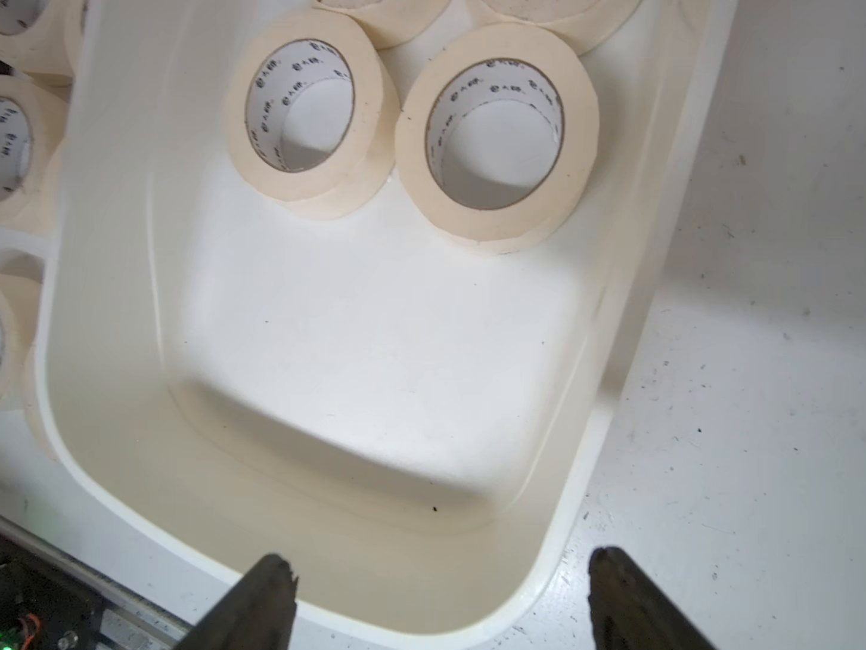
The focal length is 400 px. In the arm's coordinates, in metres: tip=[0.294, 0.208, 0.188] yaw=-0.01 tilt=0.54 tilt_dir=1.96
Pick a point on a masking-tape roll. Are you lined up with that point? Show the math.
Masking-tape roll: pixel (510, 61)
Going straight down, the gripper lands at: (498, 443)
Error right in the picture ≈ 0.008 m
Error up in the picture ≈ 0.210 m
Picture right, in the arm's axes = (cos(yaw), sin(yaw)) = (cos(-0.01), sin(-0.01)) = (1.000, -0.010)
Picture up, in the arm's axes = (-sin(yaw), cos(yaw)) = (0.010, 1.000)
Move = error right · picture right + error up · picture up = 0.008 · (1.000, -0.010) + 0.210 · (0.010, 1.000) = (0.010, 0.210) m
Target = tip + move = (0.294, 0.208) + (0.010, 0.210) = (0.304, 0.418) m
Length of the move = √(0.010² + 0.210²) = 0.210 m
Lined up (within 0.02 m)? 0.210 ≥ 0.02, so no
